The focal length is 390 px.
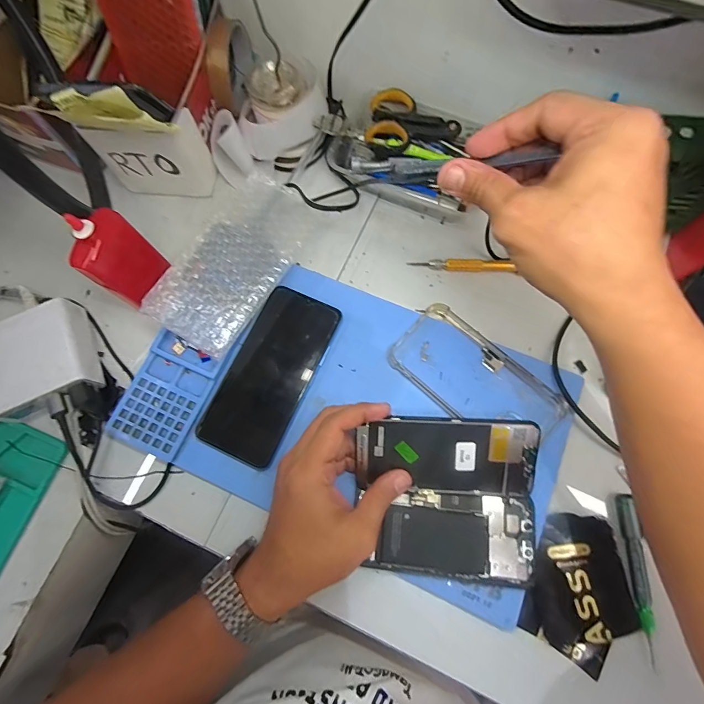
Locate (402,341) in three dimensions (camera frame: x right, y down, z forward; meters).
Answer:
(0.047, -0.010, 0.369)

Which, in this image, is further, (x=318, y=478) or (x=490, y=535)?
(x=490, y=535)

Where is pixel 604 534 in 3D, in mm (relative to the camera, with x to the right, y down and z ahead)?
(208, 151, 324)

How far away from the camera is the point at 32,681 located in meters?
0.37

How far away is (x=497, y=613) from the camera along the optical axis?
30.9cm

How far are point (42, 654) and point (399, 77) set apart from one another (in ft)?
2.17

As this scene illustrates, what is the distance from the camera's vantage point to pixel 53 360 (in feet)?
1.14

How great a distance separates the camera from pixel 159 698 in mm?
271

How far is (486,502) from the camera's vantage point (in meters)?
0.33

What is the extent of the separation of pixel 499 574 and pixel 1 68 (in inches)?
27.00

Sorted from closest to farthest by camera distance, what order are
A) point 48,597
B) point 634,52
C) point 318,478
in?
point 318,478 < point 634,52 < point 48,597

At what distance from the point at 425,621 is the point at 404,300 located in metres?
0.29

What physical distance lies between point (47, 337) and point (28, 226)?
0.18 meters

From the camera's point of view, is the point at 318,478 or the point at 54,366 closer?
the point at 318,478

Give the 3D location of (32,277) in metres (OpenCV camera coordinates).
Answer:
(-0.352, -0.082, 0.432)

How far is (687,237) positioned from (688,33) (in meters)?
0.17

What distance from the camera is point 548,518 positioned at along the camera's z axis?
1.096 ft

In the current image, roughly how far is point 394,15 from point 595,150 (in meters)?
0.25

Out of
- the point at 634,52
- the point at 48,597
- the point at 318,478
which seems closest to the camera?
the point at 318,478

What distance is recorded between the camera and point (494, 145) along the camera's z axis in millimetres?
232

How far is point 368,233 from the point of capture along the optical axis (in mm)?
422

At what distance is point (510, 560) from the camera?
1.026ft
